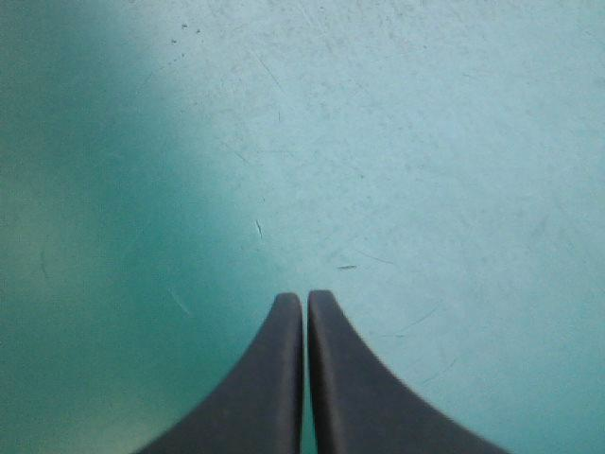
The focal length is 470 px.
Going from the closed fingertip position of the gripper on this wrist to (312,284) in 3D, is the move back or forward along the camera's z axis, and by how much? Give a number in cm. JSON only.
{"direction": "forward", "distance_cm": 11.5}

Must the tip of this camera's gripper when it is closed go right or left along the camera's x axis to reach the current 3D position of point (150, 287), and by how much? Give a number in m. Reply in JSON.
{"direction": "left", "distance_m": 0.077}

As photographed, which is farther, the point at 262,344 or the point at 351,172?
the point at 351,172

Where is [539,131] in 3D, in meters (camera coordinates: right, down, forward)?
(0.132, -0.039, 0.258)

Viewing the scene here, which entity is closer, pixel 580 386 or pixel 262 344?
pixel 262 344

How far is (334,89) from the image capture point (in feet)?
0.90

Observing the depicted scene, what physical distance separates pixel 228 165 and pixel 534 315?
173 mm

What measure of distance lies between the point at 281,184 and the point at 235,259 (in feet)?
0.16

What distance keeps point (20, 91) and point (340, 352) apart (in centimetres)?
28.5

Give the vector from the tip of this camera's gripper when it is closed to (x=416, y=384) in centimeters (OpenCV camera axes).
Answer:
(5.2, 5.2, 9.7)

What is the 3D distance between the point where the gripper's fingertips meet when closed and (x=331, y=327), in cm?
2.6

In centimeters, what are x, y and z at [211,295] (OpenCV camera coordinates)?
(-4.4, 4.6, 23.6)

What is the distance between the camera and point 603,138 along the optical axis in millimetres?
255

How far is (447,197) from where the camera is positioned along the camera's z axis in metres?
0.25

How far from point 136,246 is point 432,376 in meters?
0.16

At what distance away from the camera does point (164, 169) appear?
0.862 ft

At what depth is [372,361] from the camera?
84 mm

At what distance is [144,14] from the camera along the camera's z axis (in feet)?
1.00

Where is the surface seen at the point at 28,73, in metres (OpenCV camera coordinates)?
(-0.167, -0.081, 0.292)

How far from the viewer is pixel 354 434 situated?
6.1 cm

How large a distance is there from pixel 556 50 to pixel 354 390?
275 millimetres

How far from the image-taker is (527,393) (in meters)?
0.21

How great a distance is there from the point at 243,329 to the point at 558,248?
0.16 metres

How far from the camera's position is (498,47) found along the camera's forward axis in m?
0.28
